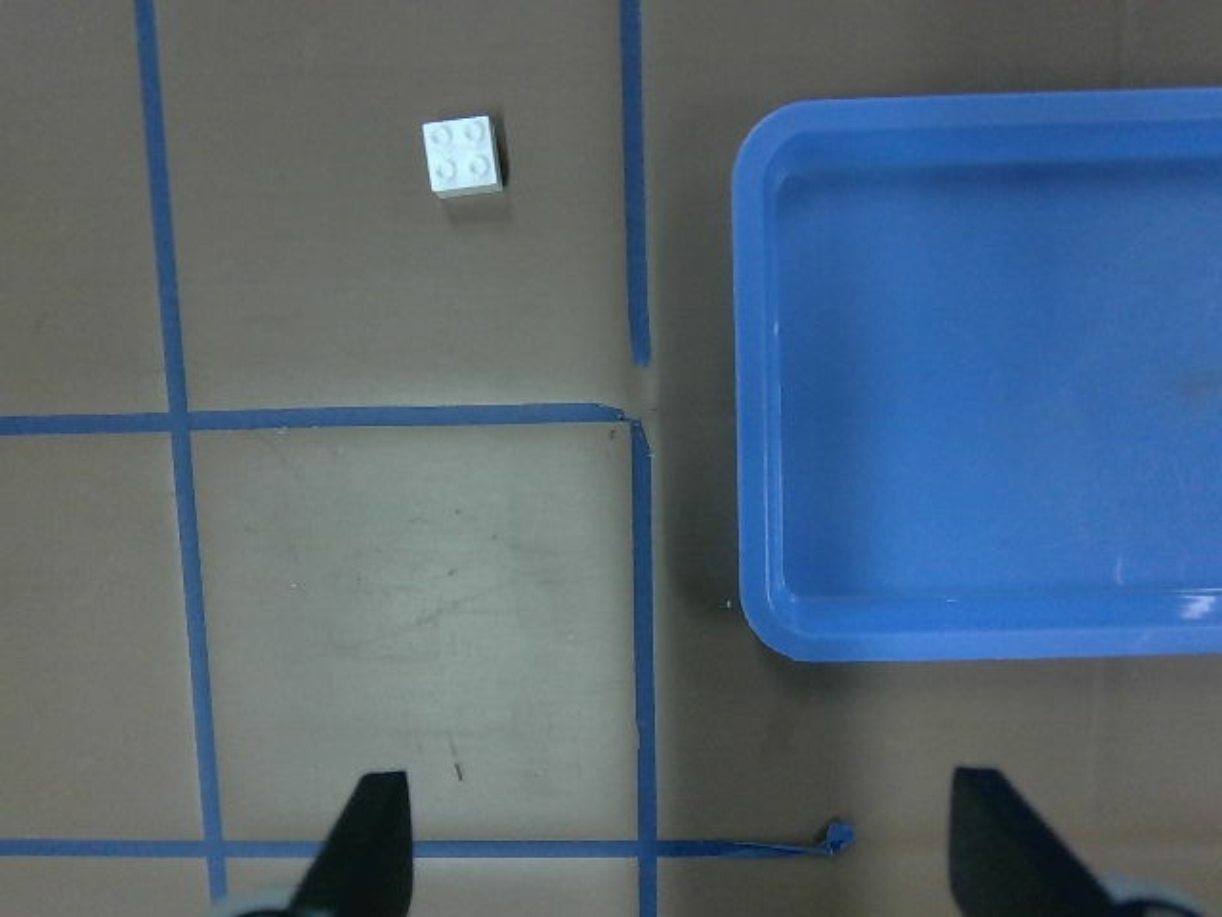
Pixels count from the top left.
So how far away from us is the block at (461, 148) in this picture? 42.4 cm
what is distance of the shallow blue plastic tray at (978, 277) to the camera 43.1 cm
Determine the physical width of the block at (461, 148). 3.3 cm
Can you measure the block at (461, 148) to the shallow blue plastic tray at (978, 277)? 25.9 cm
